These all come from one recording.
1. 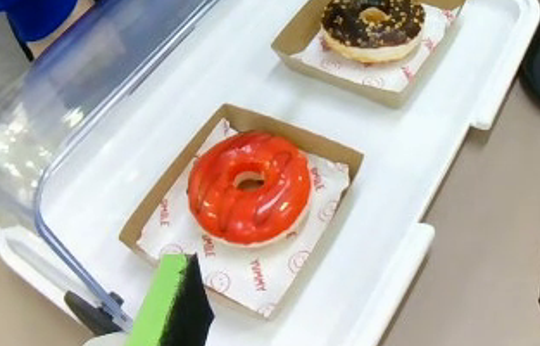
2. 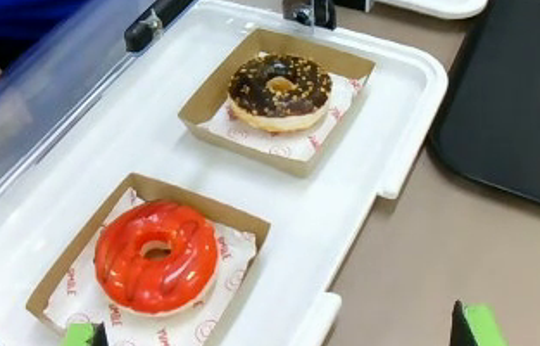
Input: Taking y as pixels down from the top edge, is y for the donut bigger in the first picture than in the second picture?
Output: no
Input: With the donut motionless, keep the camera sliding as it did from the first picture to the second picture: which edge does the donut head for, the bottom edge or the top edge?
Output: the bottom edge
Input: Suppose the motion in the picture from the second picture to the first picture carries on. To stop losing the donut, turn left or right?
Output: right
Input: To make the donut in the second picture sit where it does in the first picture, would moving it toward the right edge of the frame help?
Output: yes
